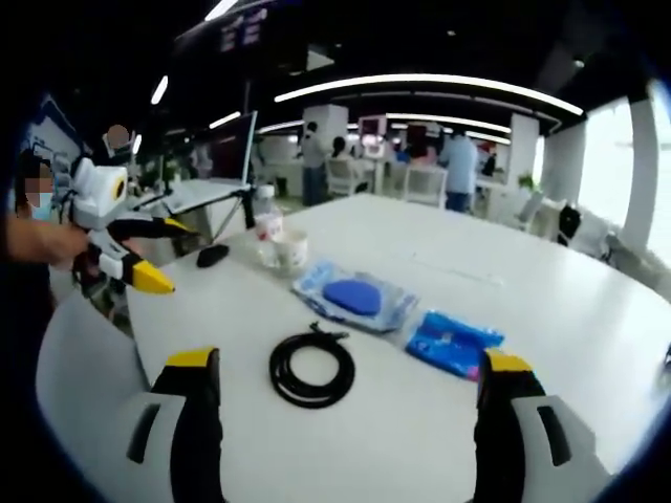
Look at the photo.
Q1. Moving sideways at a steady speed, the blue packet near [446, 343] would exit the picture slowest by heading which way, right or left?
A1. left

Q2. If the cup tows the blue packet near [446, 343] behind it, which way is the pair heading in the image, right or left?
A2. left

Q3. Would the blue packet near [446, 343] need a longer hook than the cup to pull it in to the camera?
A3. no

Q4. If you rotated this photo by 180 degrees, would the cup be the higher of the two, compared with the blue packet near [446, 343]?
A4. no

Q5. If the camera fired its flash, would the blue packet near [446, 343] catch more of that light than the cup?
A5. yes

